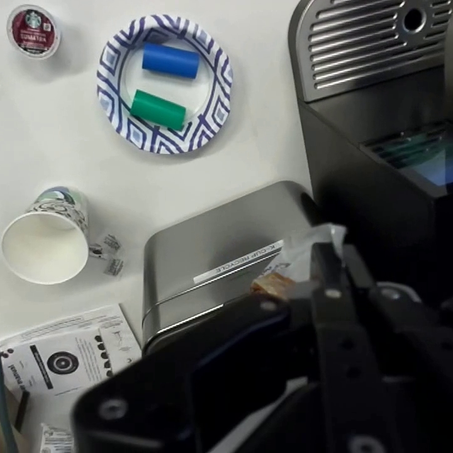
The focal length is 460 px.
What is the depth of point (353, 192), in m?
0.467
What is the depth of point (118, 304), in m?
0.671
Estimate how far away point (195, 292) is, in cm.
48.1
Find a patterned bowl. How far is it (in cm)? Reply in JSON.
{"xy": [160, 29], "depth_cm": 49.4}
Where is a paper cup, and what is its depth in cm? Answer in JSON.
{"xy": [45, 238], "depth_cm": 56.2}
